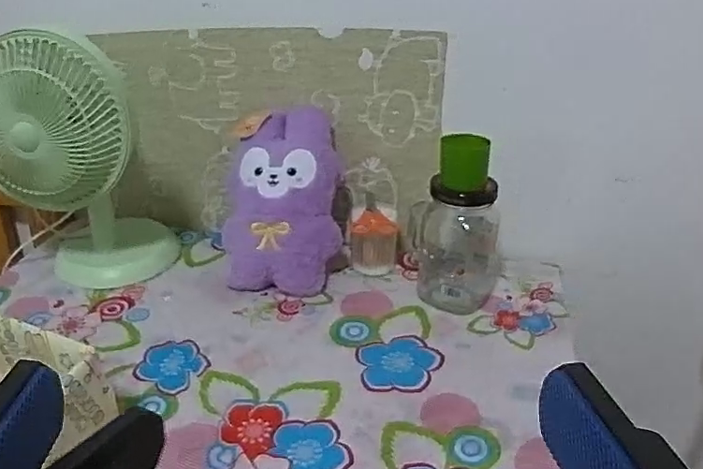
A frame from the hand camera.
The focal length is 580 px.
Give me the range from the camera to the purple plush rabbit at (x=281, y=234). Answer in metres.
Maybe 0.642m.
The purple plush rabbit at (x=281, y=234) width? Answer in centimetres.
roughly 11.7cm
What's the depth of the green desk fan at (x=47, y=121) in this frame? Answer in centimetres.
55.6cm, roughly.
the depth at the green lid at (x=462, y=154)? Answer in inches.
It's roughly 21.7in from the lens.
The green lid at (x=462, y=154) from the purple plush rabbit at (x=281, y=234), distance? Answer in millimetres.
218mm
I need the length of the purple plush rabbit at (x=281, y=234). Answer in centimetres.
21.8cm end to end.
